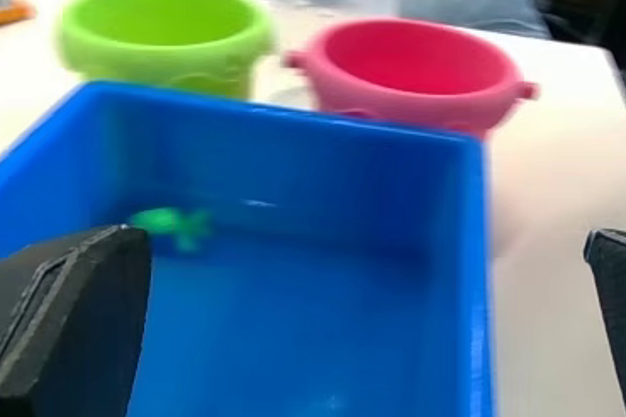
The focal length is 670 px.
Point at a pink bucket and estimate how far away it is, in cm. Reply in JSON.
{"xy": [448, 68], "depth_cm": 40.4}
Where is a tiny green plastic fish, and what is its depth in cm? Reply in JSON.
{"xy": [185, 226], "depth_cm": 33.5}
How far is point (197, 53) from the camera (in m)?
0.335
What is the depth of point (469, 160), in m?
0.295
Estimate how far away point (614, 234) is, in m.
0.096
